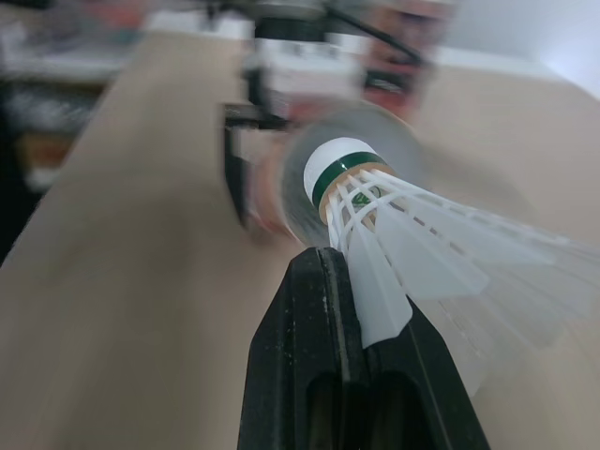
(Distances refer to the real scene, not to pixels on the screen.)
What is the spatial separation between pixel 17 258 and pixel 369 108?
24.7 centimetres

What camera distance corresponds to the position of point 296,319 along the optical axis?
0.205 feet

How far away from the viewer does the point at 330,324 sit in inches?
2.45

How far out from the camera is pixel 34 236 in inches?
10.09

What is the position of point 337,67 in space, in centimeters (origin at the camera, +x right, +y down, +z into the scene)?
(1.8, -8.0, 18.5)

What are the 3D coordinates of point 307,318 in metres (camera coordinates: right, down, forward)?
(0.001, 0.016, 0.063)

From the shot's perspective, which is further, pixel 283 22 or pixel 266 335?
pixel 283 22

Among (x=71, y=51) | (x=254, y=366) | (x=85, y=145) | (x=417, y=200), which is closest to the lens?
(x=254, y=366)

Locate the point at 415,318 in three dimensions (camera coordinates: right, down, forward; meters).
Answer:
(0.020, 0.016, 0.065)

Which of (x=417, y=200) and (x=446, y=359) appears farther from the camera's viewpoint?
(x=417, y=200)

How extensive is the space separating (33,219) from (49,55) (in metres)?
0.823

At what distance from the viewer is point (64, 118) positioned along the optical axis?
3.083ft

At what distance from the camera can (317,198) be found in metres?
0.124

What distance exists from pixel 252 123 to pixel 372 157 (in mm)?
120

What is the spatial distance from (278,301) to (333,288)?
0.011 m

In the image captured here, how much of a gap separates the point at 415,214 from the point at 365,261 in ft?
0.088

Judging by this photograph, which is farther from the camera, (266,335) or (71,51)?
(71,51)

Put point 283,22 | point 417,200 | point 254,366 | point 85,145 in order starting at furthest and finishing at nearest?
point 85,145, point 283,22, point 417,200, point 254,366

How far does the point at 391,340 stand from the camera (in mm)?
61

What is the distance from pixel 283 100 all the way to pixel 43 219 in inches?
8.13

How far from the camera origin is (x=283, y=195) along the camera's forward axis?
0.474 ft

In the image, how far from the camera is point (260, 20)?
0.227 meters

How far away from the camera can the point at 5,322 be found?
0.208 meters
